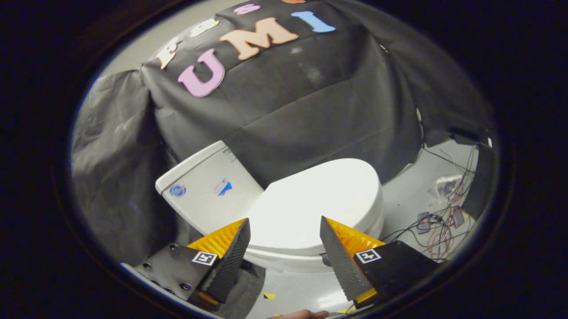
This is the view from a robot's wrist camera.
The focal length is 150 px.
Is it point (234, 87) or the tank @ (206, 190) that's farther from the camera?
Point (234, 87)
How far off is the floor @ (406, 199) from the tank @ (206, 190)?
Approximately 0.879 m
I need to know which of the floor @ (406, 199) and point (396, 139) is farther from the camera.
Point (396, 139)
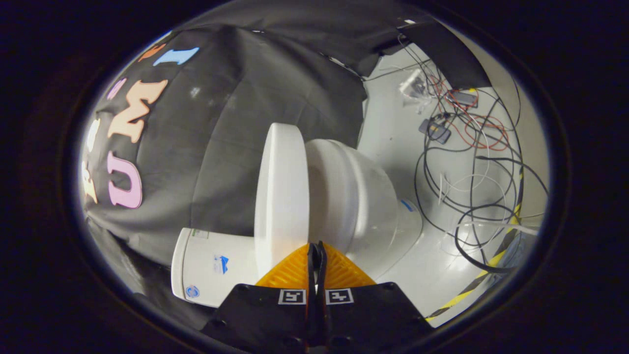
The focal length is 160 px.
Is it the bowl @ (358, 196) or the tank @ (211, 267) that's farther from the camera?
The tank
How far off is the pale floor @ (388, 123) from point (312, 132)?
Approximately 0.356 m
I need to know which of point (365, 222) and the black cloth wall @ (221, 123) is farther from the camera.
The black cloth wall @ (221, 123)
